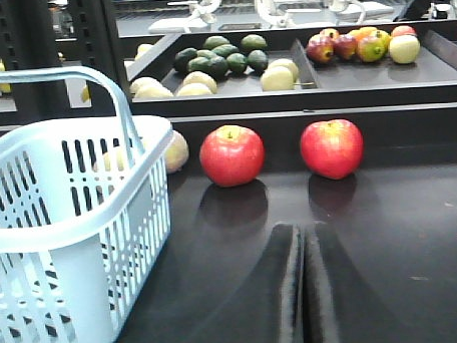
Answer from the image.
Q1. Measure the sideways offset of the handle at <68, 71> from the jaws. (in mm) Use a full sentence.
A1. The lateral move that lines the hand up with the handle at <68, 71> is 213 mm left.

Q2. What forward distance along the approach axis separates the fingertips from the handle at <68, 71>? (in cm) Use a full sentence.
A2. The remaining forward travel before the fingers are even with the handle at <68, 71> is 36.0 cm.

